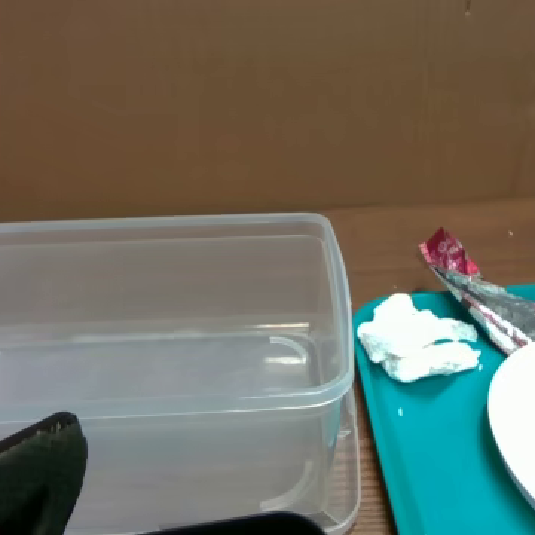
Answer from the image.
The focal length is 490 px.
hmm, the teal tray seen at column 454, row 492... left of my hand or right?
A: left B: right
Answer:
B
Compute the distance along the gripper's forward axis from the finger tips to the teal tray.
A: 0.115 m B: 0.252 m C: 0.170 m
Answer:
A
